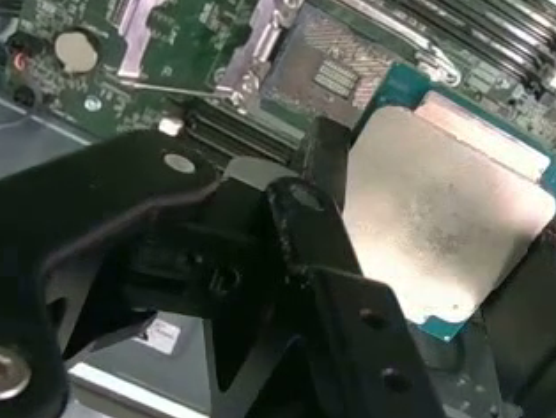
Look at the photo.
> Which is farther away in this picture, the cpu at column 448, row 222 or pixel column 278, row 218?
The cpu at column 448, row 222.
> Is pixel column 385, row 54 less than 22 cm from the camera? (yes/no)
No.
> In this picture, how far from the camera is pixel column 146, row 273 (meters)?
0.103 m.
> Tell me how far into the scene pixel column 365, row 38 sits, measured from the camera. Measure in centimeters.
32.8 cm.
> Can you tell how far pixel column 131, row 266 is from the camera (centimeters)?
10.2 cm.
